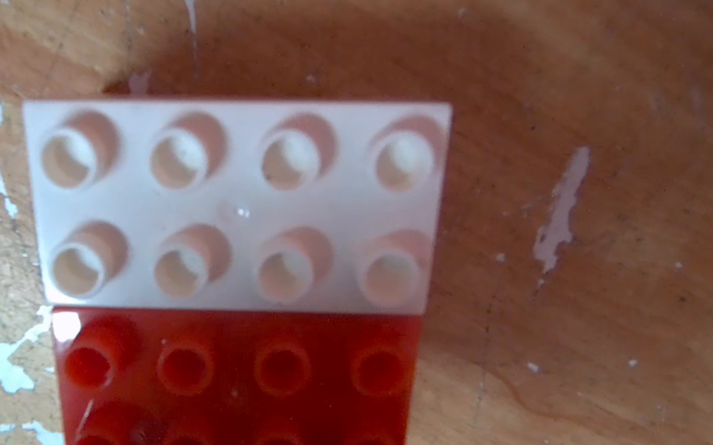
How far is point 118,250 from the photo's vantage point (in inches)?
2.81

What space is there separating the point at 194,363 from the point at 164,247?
0.067 feet

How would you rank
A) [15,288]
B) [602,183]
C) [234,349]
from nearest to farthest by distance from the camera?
[234,349], [15,288], [602,183]

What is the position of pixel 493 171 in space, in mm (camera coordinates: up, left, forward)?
(11, -30, 126)

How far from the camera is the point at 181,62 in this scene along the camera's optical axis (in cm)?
10.3

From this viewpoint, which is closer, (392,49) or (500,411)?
(392,49)

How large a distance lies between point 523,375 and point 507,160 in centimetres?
5.5

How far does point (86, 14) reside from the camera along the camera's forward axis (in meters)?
0.096

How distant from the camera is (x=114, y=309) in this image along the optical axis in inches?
2.92

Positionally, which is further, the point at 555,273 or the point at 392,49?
the point at 555,273

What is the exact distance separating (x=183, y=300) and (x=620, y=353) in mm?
120

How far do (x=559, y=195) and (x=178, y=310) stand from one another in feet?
0.314

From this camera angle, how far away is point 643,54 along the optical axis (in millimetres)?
126

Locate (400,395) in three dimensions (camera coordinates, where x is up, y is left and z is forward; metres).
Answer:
(-0.029, -0.007, 0.088)

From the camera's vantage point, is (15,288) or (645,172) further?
(645,172)

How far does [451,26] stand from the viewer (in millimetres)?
115

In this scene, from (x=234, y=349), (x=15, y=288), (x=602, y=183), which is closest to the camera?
(x=234, y=349)

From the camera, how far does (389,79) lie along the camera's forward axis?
4.53 inches

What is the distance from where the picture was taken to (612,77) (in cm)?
12.6

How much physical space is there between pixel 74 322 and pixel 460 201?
0.299ft

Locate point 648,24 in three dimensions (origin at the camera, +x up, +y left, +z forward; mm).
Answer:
(40, -61, 125)

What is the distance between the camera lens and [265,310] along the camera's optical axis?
0.080 meters

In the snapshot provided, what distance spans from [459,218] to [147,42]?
0.273ft
